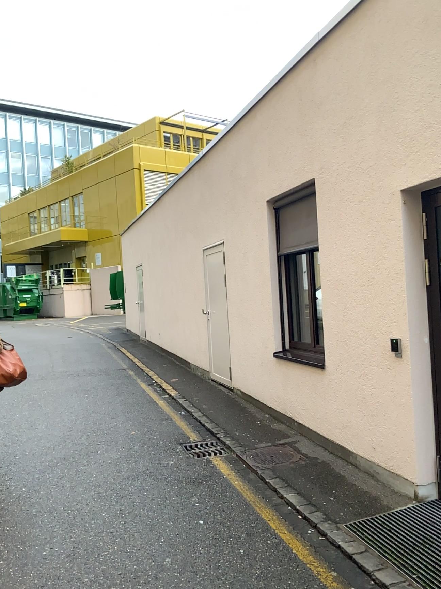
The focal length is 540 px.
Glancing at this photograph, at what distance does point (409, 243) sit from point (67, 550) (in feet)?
9.74

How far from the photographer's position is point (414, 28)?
11.5ft

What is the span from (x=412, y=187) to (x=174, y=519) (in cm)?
275

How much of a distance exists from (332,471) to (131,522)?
179 centimetres

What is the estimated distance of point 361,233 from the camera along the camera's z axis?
14.0 feet

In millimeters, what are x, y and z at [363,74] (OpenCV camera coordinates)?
(1085, -1663, 4096)

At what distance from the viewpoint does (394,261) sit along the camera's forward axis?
12.7 feet

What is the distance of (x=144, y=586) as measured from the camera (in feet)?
9.67

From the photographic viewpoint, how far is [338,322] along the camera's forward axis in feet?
15.5

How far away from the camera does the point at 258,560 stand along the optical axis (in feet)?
10.5

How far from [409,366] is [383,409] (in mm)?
460

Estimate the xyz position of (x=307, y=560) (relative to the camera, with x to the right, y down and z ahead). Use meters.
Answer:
(0.51, 1.55, 3.19)

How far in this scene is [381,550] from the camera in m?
3.23

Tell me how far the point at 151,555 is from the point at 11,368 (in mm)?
2181

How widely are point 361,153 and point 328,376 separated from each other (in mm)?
1998

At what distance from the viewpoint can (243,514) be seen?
3.79 meters

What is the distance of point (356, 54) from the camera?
4195mm

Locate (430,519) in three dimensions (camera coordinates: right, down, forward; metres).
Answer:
(1.37, 1.46, 3.56)
